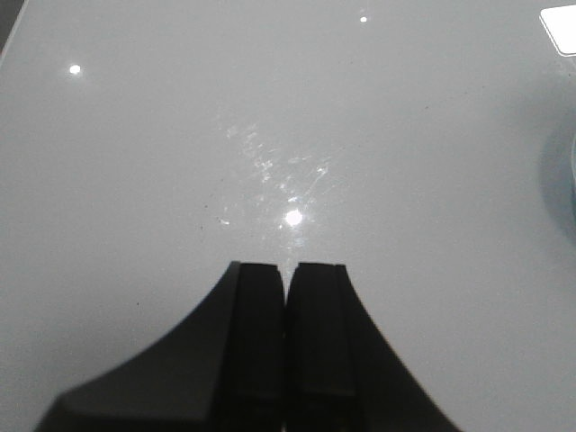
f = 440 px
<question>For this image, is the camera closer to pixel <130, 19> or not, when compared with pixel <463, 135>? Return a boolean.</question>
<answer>False</answer>
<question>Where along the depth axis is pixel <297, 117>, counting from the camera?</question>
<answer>It's 42.0cm away.</answer>
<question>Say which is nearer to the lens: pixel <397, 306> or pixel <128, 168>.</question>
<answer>That would be pixel <397, 306>.</answer>
